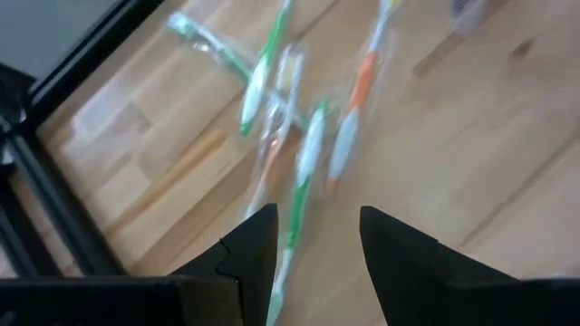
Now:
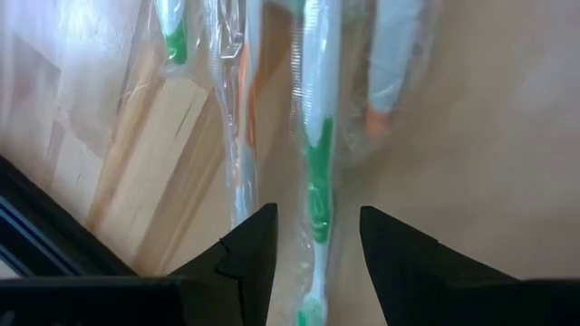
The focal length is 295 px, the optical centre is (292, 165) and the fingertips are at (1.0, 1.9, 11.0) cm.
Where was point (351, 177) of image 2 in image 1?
[315, 208]
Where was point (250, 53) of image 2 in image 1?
[279, 140]
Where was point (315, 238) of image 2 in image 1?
[287, 243]
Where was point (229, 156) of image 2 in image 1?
[252, 185]
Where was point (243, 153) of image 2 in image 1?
[259, 187]
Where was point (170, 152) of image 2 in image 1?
[207, 184]
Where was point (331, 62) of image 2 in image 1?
[317, 149]
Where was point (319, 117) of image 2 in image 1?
[305, 173]
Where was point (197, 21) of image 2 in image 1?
[261, 118]
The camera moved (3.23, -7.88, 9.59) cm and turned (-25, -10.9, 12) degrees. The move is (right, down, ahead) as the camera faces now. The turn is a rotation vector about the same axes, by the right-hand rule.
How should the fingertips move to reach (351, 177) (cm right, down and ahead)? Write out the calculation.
Same point in image 1: (315, 208)
Lens distortion: small
Without the rotation = (315, 208) rotated by (25, 10.9, -12) degrees = (370, 64)
Parallax in y = 64 - 177 = -113 px
Pixels from centre = 64 - 165 = -101 px
Depth = (focal length * move down - pixels from centre * move ahead) / parallax = (295 * (-7.88) - (-101) * 9.59) / (-113) = (-2324.6 - (-968.59)) / (-113) = -1356.01 / (-113) = 12.0 cm
Right of the camera = (x - centre x) * depth / focal length = (351 - 292) * 12.0 / 295 = 2.4 cm
Down from the camera = (y - centre y) * depth / focal length = (177 - 165) * 12.0 / 295 = 0.5 cm
From the fingertips = (right, down, depth) - fingertips = (2.4, 0.5, 12.0) - (1.0, 1.9, 11.0) = (1.4, -1.4, 1.0) cm
Is that point where the fingertips would close? maybe
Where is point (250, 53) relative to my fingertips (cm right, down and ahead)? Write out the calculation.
Same point in image 1: (279, 140)
Lens distortion: small
Without the rotation = (279, 140) rotated by (25, 10.9, -12) degrees = (317, -7)
Parallax in x = 317 - 250 = 67 px
Pixels from centre = 317 - 292 = 25 px
Depth = (focal length * move right - pixels from centre * move ahead) / parallax = (295 * 3.23 - 25 * 9.59) / 67 = (952.85 - 239.75) / 67 = 713.1 / 67 = 10.6 cm
Right of the camera = (x - centre x) * depth / focal length = (250 - 292) * 10.6 / 295 = -1.5 cm
Down from the camera = (y - centre y) * depth / focal length = (53 - 165) * 10.6 / 295 = -4.0 cm
From the fingertips = (right, down, depth) - fingertips = (-1.5, -4.0, 10.6) - (1.0, 1.9, 11.0) = (-2.5, -5.9, -0.4) cm
Is that point where the fingertips would close? no
